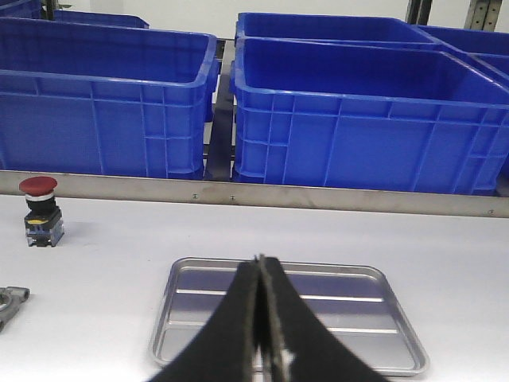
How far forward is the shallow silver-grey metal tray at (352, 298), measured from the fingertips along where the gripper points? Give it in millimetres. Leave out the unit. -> 251
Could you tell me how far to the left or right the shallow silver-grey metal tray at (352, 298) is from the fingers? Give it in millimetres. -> right 102
